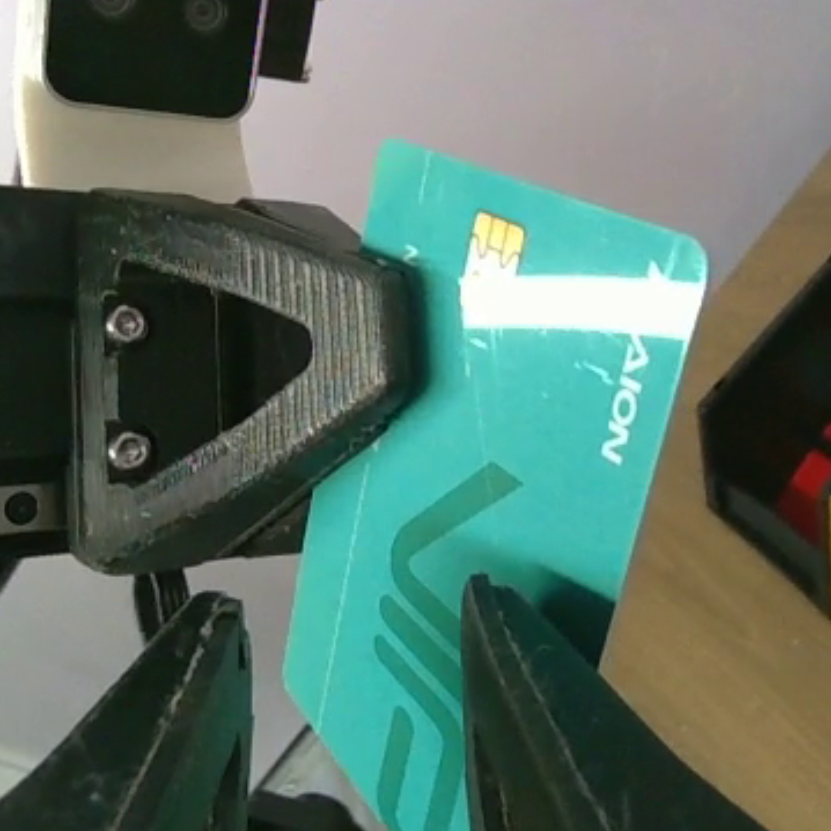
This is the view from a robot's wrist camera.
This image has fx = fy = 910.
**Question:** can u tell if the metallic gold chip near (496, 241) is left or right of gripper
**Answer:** right

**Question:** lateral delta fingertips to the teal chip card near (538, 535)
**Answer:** 19mm right

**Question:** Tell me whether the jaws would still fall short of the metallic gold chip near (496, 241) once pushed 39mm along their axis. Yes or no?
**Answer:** no

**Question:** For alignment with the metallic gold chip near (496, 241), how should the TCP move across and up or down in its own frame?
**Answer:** 15mm right; 37mm up

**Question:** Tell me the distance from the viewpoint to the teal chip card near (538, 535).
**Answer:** 95mm

